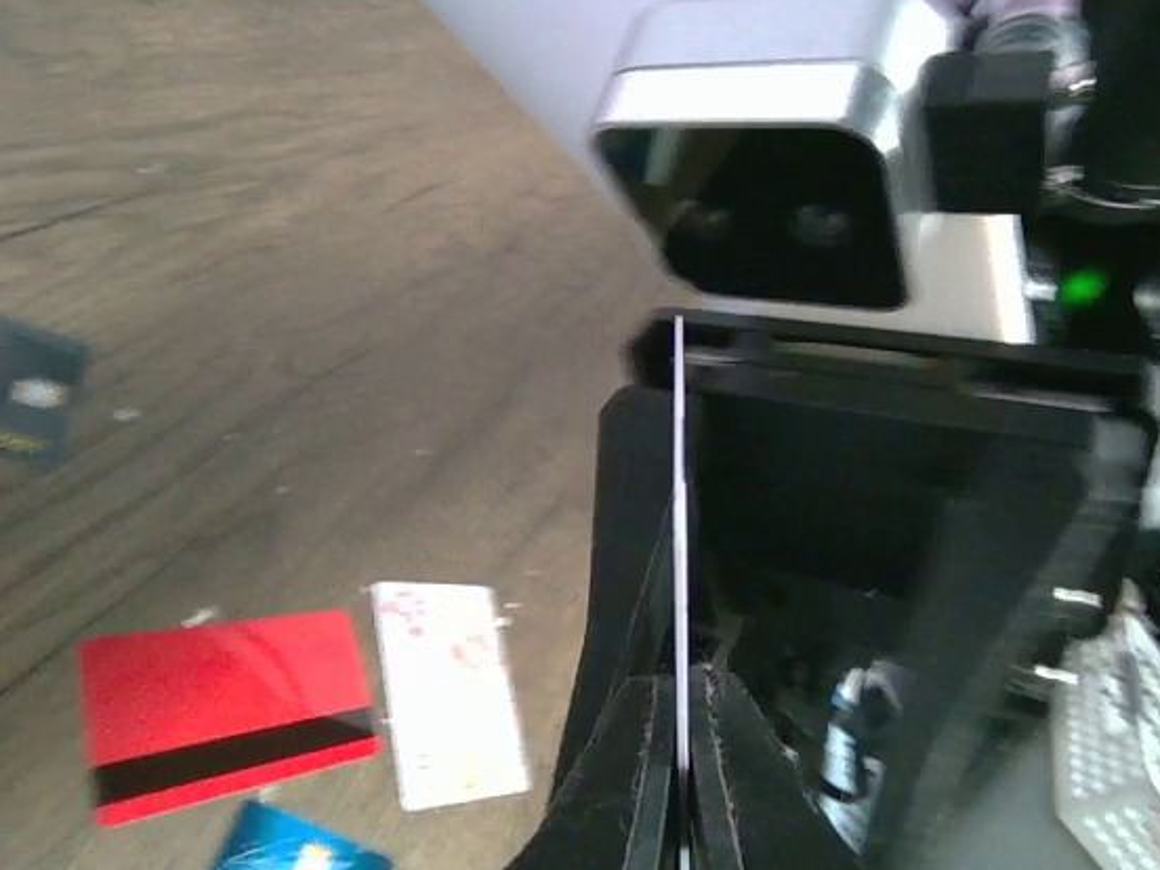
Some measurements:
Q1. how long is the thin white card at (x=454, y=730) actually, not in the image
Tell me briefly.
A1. My estimate is 8.5 centimeters.

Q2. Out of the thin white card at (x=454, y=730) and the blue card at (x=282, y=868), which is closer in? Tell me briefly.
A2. The blue card sits closer.

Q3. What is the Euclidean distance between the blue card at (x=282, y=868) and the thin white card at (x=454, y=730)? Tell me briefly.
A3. roughly 7.7 centimeters

